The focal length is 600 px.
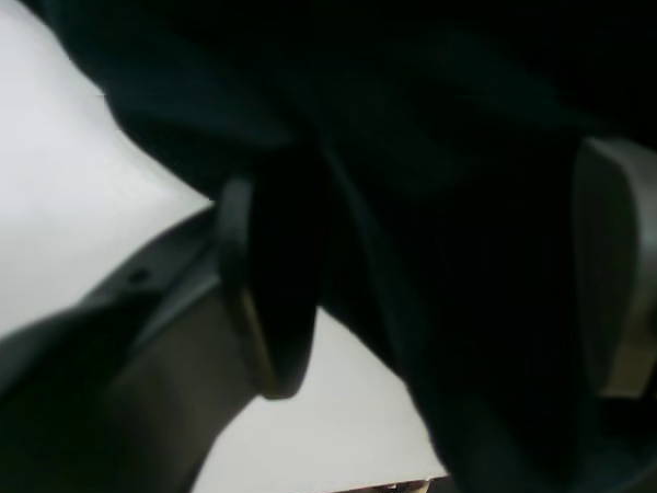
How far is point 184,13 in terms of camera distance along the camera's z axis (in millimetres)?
134

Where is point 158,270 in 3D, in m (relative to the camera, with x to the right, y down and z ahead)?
(-0.022, 0.003, 0.089)

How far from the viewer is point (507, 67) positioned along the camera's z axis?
0.114 m

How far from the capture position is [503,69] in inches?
4.50

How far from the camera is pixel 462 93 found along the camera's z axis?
11.7 cm

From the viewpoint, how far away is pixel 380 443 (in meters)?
0.185

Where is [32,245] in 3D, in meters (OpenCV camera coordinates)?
(-0.099, -0.001, 0.234)

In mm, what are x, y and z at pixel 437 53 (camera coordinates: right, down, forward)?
(22, -39, 117)

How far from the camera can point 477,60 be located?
11.5 cm

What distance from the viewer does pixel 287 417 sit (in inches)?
7.96

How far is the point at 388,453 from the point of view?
0.607 feet

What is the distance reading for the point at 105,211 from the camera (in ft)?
0.687
